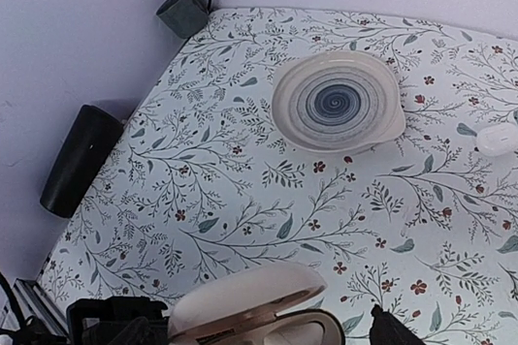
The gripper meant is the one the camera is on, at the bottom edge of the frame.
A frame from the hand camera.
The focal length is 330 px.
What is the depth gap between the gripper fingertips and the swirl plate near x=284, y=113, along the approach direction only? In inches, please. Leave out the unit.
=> 15.7
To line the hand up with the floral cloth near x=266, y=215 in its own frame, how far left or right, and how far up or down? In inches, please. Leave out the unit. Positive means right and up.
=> (0.4, -5.9)
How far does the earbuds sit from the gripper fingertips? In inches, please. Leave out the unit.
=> 15.2
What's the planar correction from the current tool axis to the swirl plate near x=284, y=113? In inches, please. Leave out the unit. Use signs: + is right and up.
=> (1.5, -1.9)
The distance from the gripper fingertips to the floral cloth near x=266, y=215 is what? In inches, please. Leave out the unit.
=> 12.9
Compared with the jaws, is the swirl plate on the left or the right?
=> right
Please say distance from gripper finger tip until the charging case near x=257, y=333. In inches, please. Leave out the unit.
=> 0.1
